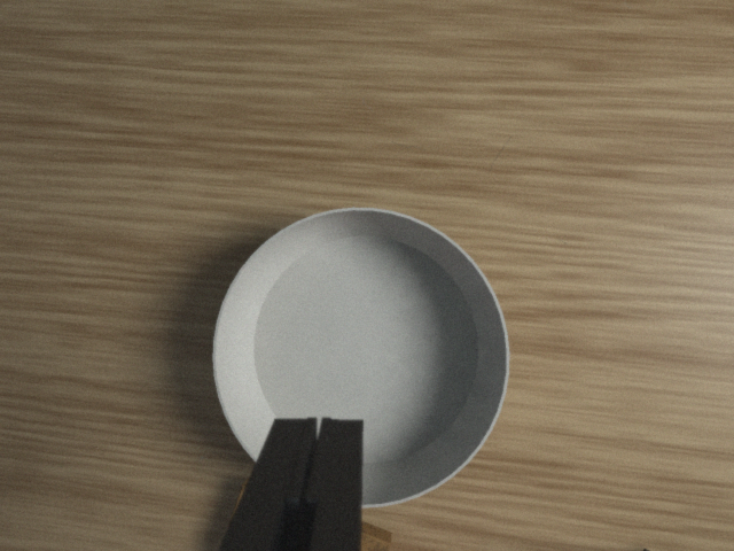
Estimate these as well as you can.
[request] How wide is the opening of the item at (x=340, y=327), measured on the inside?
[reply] 12 centimetres
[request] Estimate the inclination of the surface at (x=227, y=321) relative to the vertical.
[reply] 6°
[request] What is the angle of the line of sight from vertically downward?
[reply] 6°
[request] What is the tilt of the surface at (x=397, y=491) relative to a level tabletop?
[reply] 84°
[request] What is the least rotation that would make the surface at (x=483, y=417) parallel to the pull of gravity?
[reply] 11°
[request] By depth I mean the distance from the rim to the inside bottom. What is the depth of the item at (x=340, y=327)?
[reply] 3 centimetres
